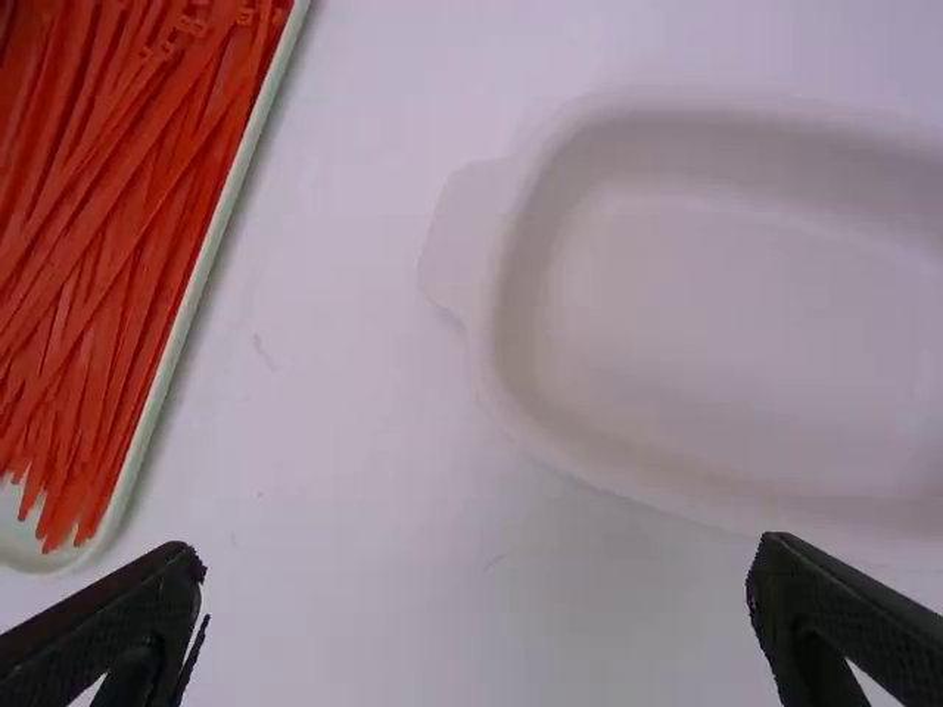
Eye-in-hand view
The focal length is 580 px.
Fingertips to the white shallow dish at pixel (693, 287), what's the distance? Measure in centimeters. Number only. 17.6
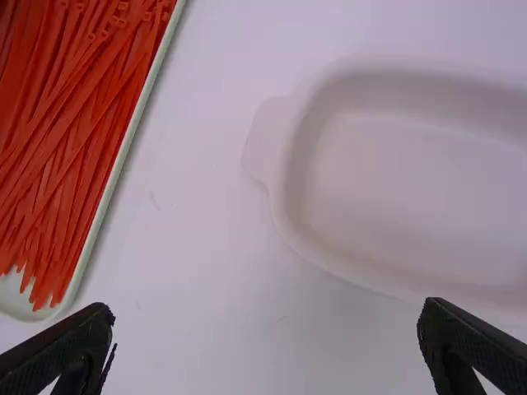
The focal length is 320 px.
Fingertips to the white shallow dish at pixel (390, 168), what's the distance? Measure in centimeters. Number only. 17.4
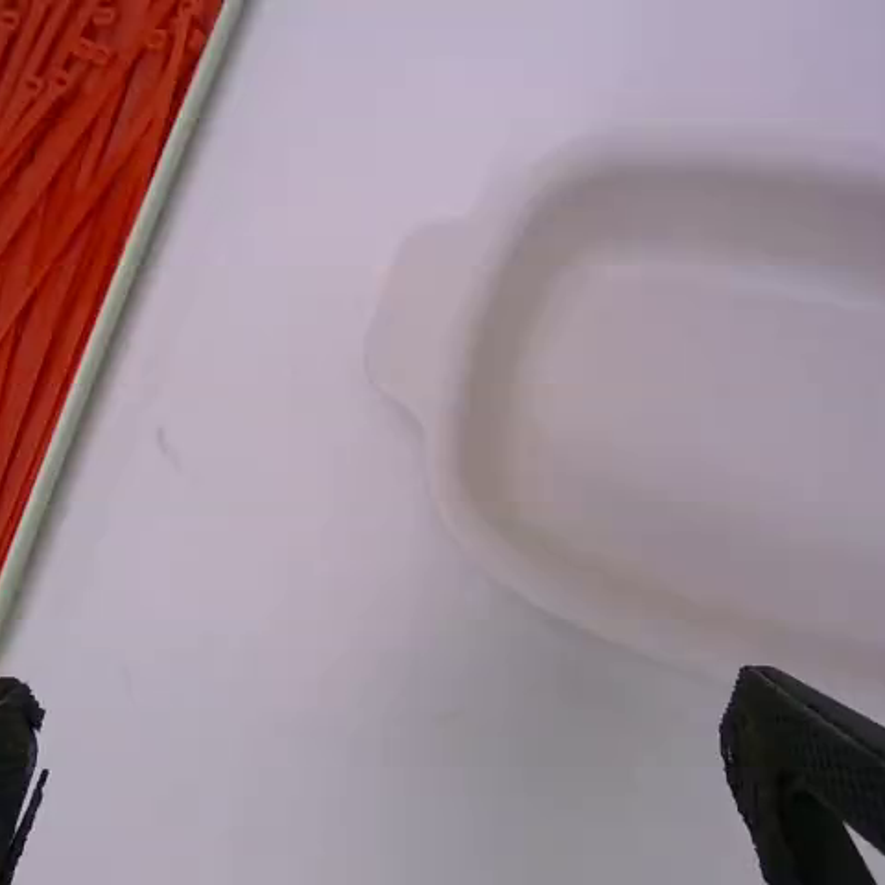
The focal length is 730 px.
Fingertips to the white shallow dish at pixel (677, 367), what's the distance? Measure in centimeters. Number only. 17.8
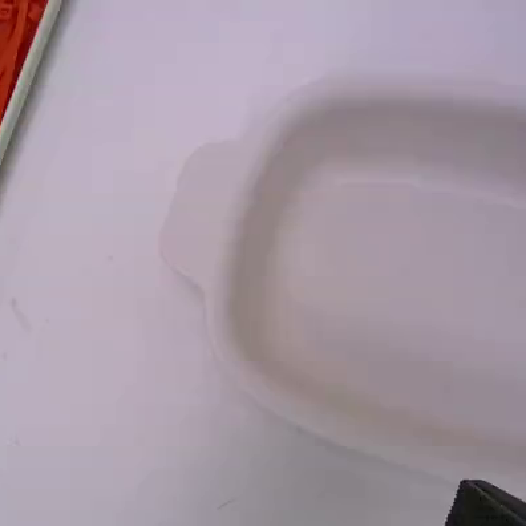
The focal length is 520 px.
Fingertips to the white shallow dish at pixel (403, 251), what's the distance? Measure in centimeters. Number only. 17.7
